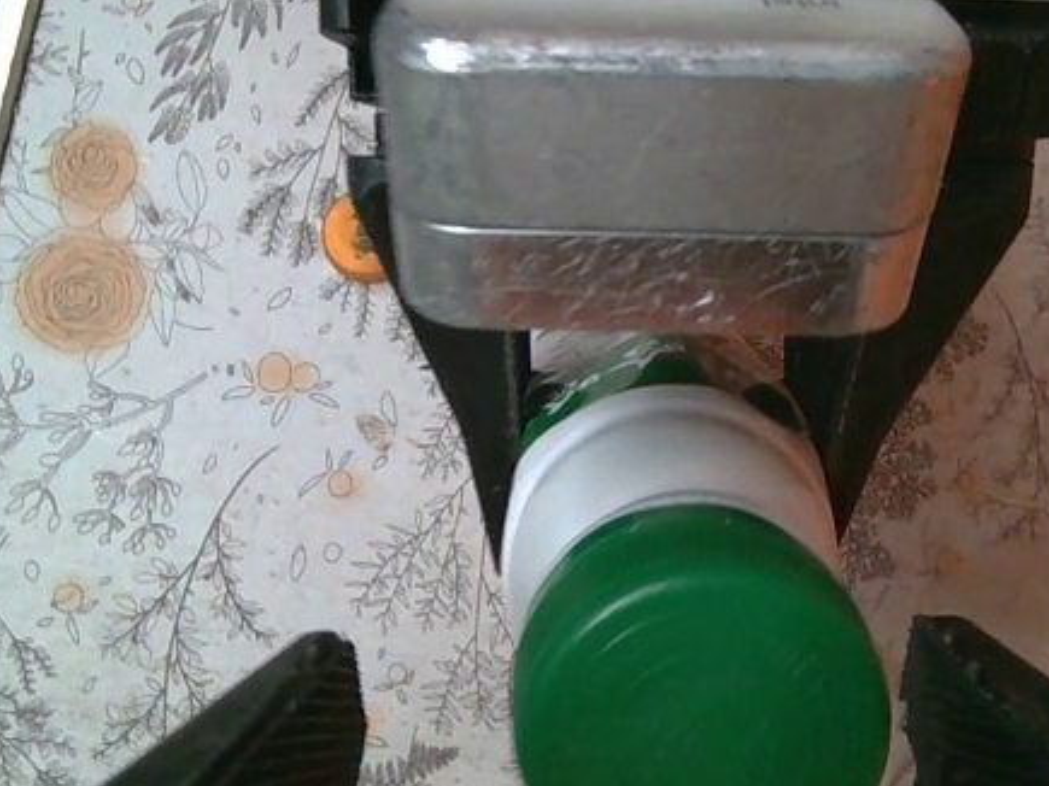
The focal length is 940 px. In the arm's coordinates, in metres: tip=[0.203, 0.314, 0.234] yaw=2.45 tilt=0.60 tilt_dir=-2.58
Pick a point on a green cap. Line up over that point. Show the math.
Green cap: at (702, 693)
Spot straight below the gripper: (633, 665)
Error right in the picture ≈ 0.005 m
Error up in the picture ≈ -0.002 m
Picture right, in the arm's axes = (cos(yaw), sin(yaw)) = (cos(2.45), sin(2.45)) = (-0.770, 0.638)
Picture up, in the arm's axes = (-sin(yaw), cos(yaw)) = (-0.638, -0.770)
Move = error right × picture right + error up × picture up = 0.005 × (-0.770, 0.638) + (-0.002) × (-0.638, -0.770) = (-0.003, 0.005) m
Target = tip + move = (0.203, 0.314) + (-0.003, 0.005) = (0.200, 0.319) m
Distance to move = √((-0.003)² + 0.005²) = 0.006 m
Lined up already (within 0.02 m)? 0.006 < 0.02, so yes
